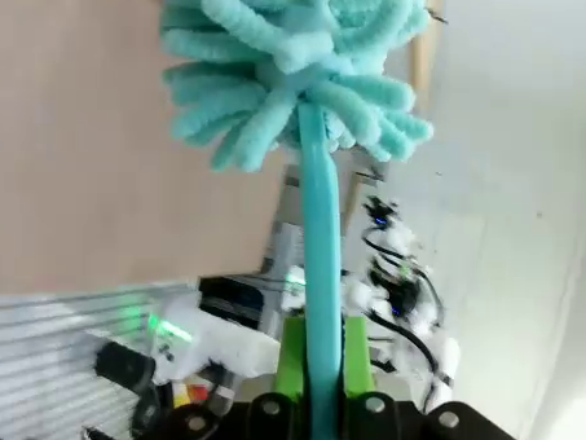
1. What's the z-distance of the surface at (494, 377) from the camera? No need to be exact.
3.3 meters.
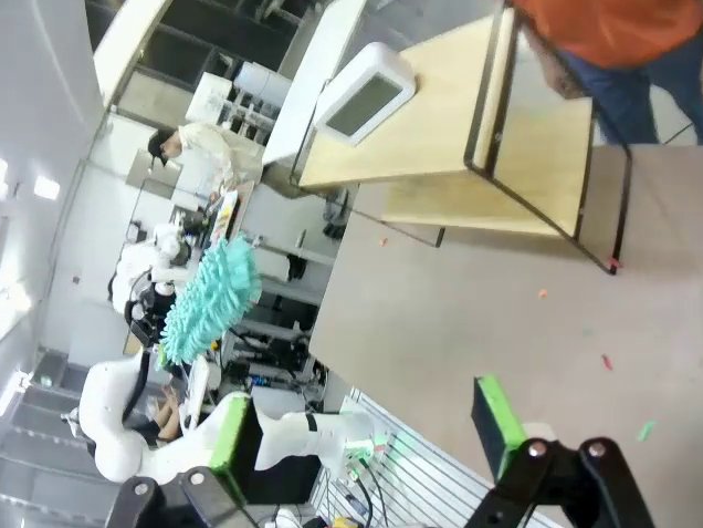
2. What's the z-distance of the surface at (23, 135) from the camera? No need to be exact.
2.2 meters.
